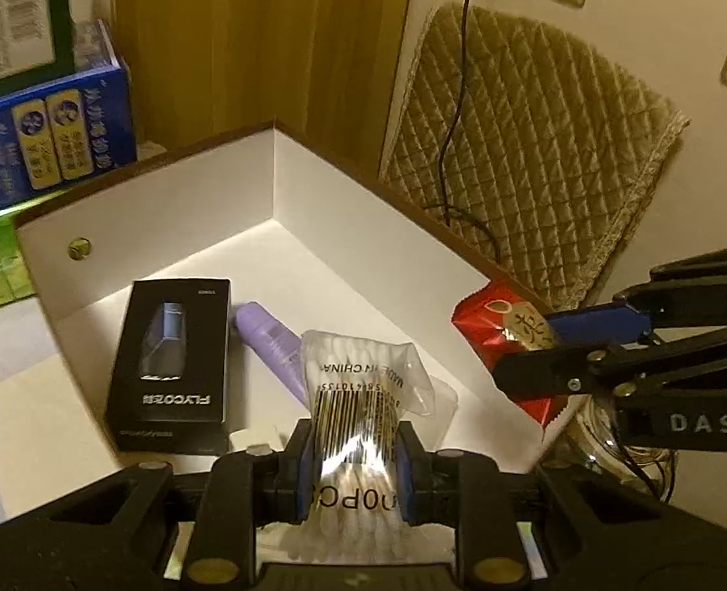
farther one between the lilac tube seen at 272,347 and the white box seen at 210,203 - the white box
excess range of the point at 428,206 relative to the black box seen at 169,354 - 49.3 centimetres
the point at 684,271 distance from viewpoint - 18.8 centimetres
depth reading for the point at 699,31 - 44.2 centimetres
